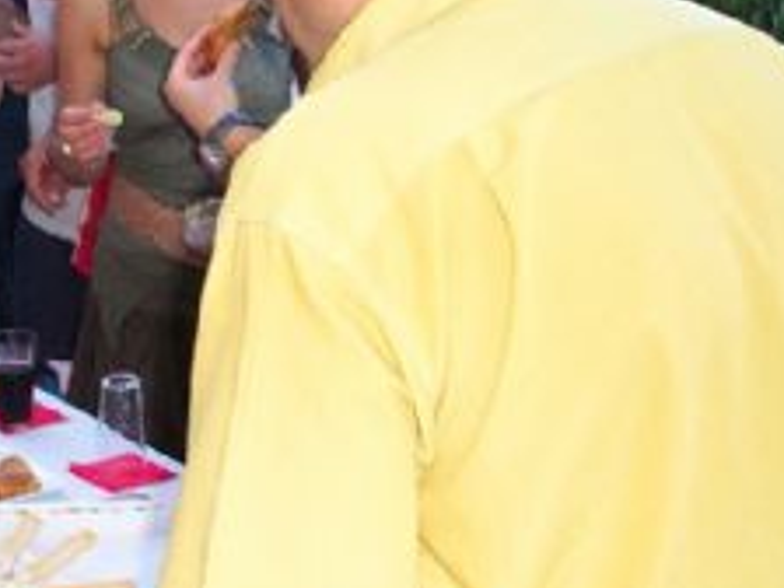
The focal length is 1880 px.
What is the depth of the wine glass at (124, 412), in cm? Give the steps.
Opposite edges: (127, 371), (131, 442)
Real size ≈ 10.1 cm
Apparent size = √((131 − 127)² + (442 − 371)²) = 71 px
Depth = focal length × real size ÷ apparent size = 1880 × 10.1 ÷ 71 = 267.4 cm
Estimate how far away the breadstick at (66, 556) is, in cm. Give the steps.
Opposite edges: (30, 579), (94, 532)
Real size ≈ 9.4 cm
Apparent size = √((94 − 30)² + (579 − 532)²) = 79 px
Depth = focal length × real size ÷ apparent size = 1880 × 9.4 ÷ 79 = 223.7 cm
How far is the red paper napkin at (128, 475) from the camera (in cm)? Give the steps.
Opposite edges: (69, 466), (175, 474)
Real size ≈ 14.5 cm
Apparent size = √((175 − 69)² + (474 − 466)²) = 106 px
Depth = focal length × real size ÷ apparent size = 1880 × 14.5 ÷ 106 = 257.2 cm
